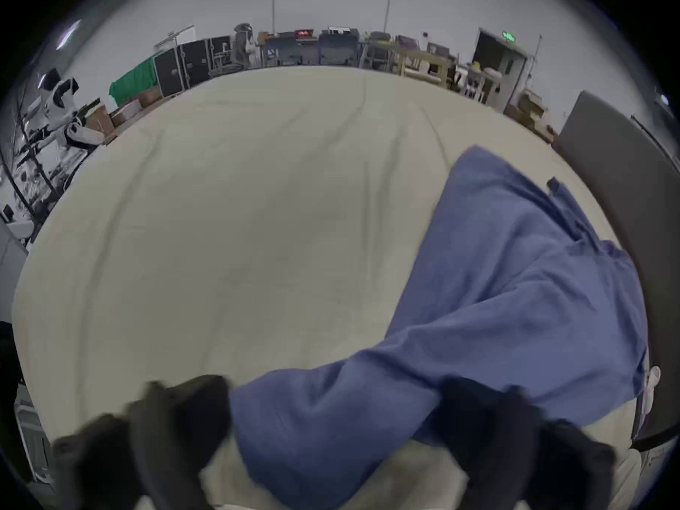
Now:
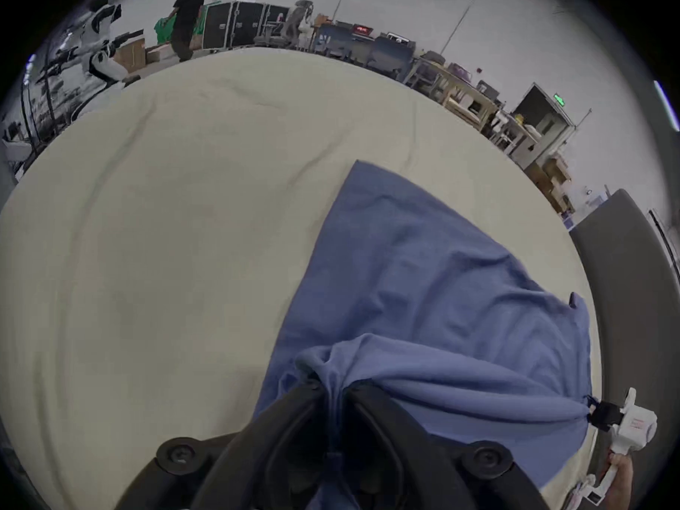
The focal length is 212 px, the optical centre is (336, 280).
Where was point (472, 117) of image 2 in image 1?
[433, 79]
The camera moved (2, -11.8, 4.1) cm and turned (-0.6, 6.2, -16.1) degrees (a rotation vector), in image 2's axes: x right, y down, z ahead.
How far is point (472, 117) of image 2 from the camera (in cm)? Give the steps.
Same point in image 1: (433, 79)
Lens distortion: too large to triangulate
Depth by eye ≈ 155.8 cm
